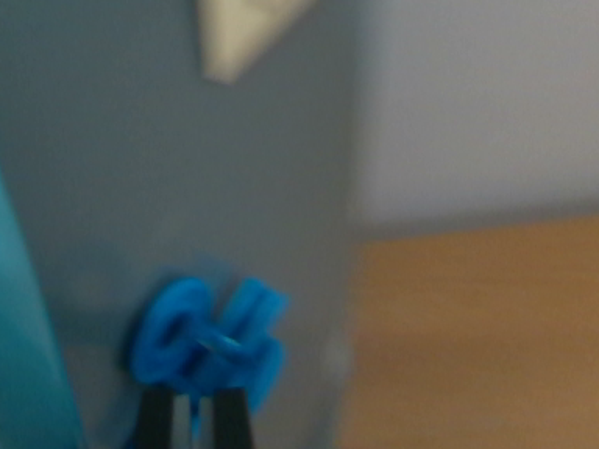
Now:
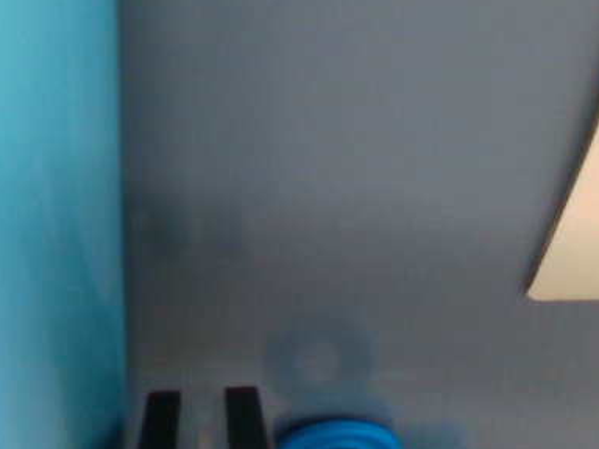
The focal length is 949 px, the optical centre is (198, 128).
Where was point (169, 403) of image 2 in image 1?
on the gripper
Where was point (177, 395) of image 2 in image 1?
on the gripper
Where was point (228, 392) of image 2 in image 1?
on the gripper
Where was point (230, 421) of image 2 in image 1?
on the gripper
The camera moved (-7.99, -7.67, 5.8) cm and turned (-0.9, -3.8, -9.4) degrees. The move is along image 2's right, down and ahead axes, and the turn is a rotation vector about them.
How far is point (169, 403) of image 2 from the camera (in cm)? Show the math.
Match in image 1: it moves with the camera, so can't triangulate
Depth by eye ~ 14.3 cm
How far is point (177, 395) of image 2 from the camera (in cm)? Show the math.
Match in image 1: it moves with the camera, so can't triangulate
Depth by eye ~ 14.7 cm
